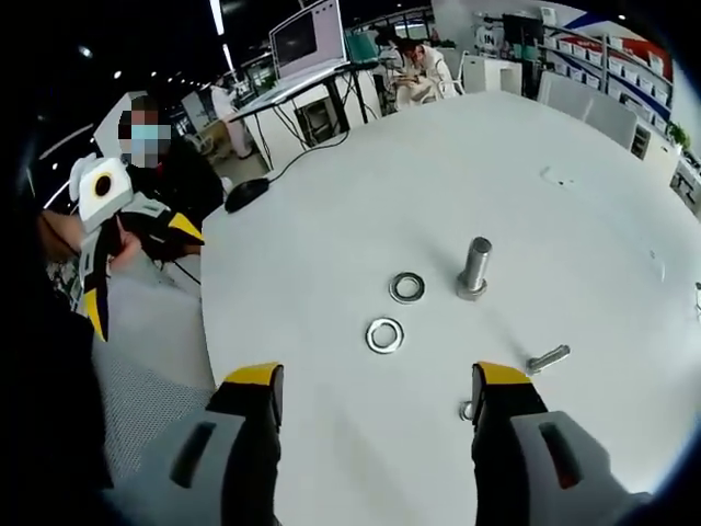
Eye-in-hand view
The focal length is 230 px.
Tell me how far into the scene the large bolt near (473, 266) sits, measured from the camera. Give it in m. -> Its depth is about 0.17 m.
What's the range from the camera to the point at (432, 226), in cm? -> Its depth is about 28 cm.
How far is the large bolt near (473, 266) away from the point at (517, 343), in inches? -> ~4 in
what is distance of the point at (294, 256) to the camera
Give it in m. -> Approximately 0.30 m.
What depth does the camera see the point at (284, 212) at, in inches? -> 15 in, roughly.
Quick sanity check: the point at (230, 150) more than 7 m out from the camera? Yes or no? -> no
